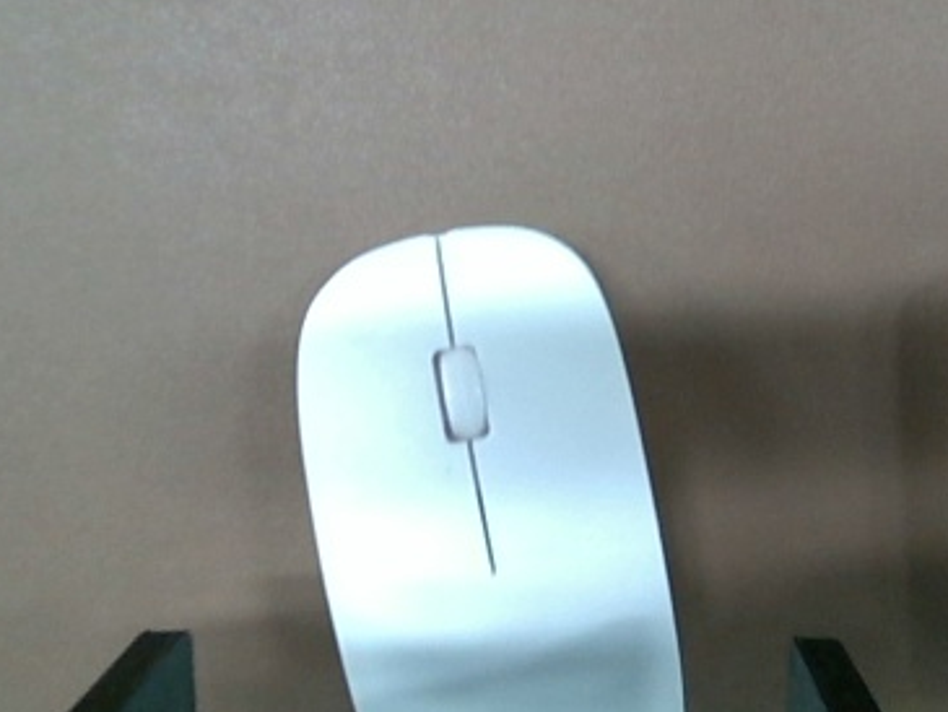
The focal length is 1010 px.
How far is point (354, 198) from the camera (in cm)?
18.7
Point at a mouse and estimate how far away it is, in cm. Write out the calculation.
Pixel: (486, 528)
Edges: (319, 565), (653, 498)
Apparent size = sqrt((653 - 319)^2 + (565 - 498)^2) = 341 px
Physical size ≈ 6.0 cm
Depth = focal length * physical size / apparent size = 1010 * 6.0 / 341 = 17.8 cm
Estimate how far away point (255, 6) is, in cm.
18.3
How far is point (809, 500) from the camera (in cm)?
19.7
